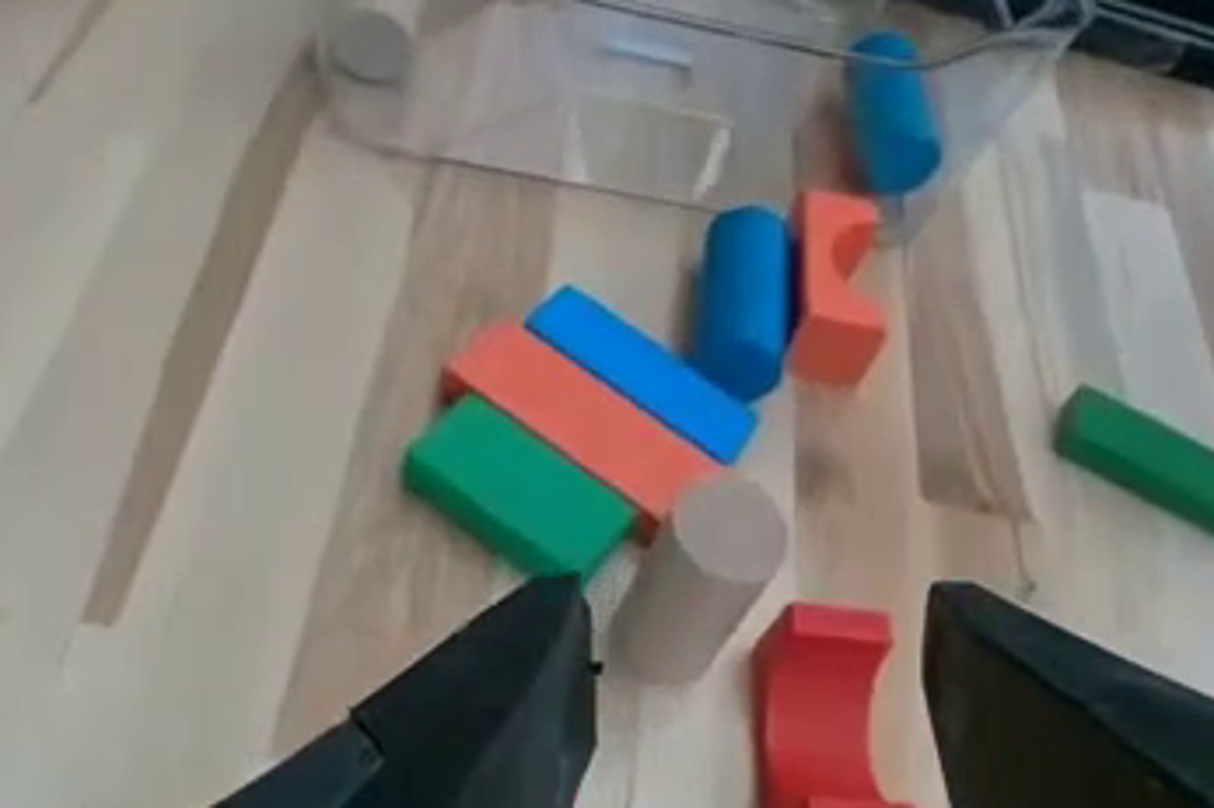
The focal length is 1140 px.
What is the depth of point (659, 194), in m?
0.416
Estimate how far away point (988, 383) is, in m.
0.405
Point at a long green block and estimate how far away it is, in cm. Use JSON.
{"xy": [1121, 442], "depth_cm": 38.5}
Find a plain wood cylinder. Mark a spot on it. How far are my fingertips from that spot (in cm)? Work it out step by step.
Where the fingertips would meet: at (765, 620), depth ≈ 10.9 cm
Plain wood cylinder: at (711, 564), depth ≈ 26.2 cm
Ahead = object depth - fingertip depth = 26.2 - 10.9 = 15.3 cm
Right of the fingertips ≈ 0.2 cm
Down from the fingertips ≈ 1.3 cm
Total distance = √(ahead² + right² + down²) = √(15.3² + 0.2² + 1.3²) = 15.4 cm
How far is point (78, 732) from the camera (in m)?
0.261
